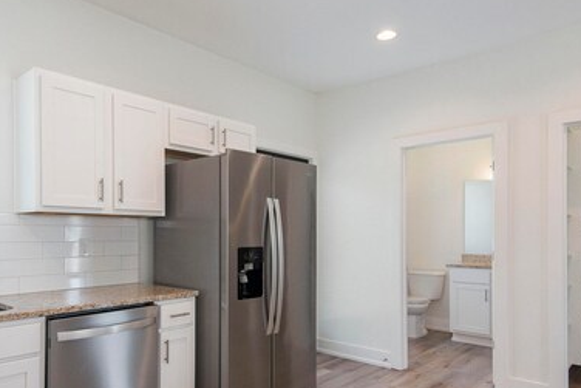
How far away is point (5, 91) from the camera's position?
255cm

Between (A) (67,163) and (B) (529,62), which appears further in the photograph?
(B) (529,62)

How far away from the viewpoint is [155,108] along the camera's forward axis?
9.87 ft

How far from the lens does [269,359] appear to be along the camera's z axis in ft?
9.93

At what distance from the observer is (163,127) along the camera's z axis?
10.0ft

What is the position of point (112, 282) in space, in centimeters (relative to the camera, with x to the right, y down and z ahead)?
(-123, 60, 300)

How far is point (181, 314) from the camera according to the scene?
274 centimetres

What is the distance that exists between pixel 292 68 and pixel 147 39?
4.81 ft

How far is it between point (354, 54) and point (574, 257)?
8.43 ft

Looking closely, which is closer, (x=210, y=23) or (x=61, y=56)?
(x=61, y=56)

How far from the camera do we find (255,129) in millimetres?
4125

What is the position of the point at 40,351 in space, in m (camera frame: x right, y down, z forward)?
(-1.18, 0.74, 2.02)

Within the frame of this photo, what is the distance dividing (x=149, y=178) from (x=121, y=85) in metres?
0.76

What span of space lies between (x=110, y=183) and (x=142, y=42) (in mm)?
1242

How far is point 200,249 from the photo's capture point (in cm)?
291

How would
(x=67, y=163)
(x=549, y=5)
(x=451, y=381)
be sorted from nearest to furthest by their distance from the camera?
1. (x=67, y=163)
2. (x=549, y=5)
3. (x=451, y=381)

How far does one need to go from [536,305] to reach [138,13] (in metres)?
3.65

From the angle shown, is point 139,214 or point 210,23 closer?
point 139,214

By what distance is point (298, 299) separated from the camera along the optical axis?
10.8 ft

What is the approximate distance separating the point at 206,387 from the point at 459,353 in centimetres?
323

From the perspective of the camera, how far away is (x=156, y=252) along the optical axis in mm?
3178

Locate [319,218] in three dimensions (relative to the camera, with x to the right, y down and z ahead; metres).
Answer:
(0.29, 0.28, 5.09)

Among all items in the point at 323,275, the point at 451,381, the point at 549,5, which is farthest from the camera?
the point at 323,275
